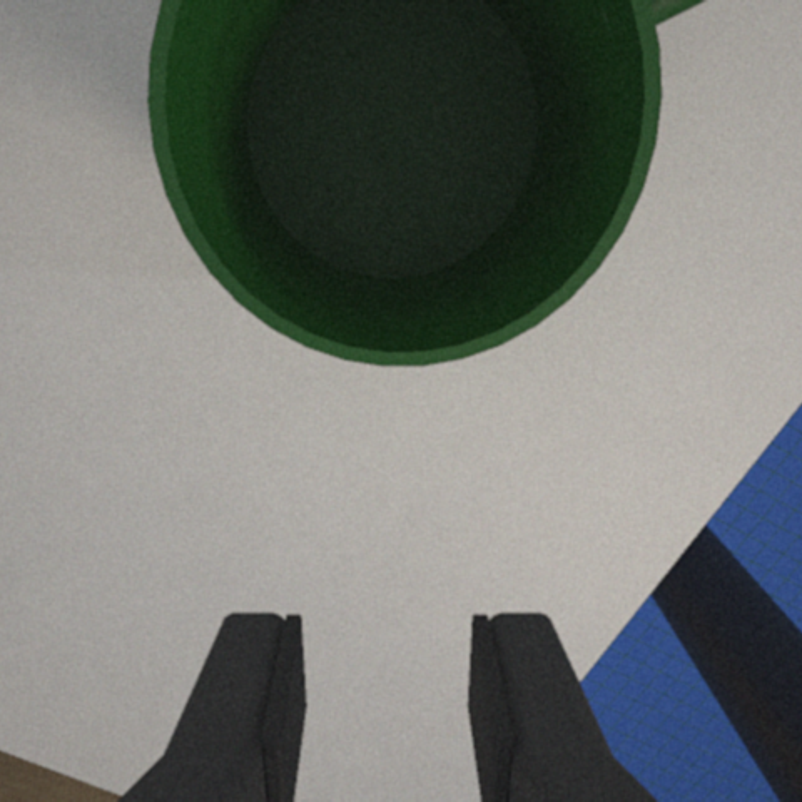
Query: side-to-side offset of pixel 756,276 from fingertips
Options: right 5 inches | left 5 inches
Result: right 5 inches
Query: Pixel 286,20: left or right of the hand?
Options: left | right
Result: left
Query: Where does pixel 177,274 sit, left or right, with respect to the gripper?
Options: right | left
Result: left
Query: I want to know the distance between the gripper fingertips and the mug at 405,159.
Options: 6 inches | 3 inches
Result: 6 inches
